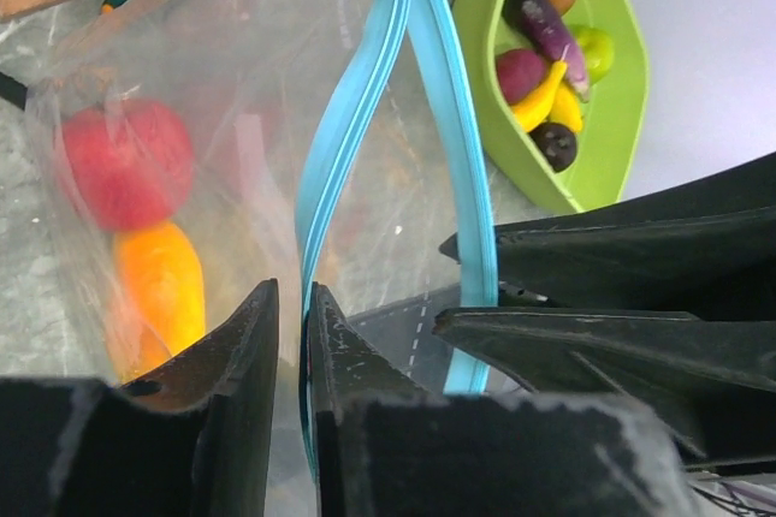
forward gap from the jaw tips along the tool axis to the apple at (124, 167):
15.5 centimetres.
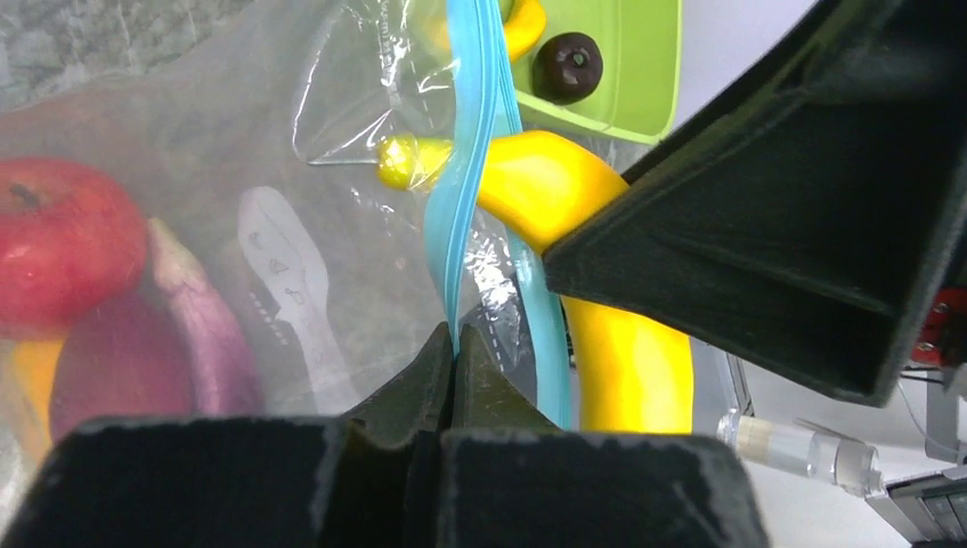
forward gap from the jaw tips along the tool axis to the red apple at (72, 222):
10.3 centimetres.
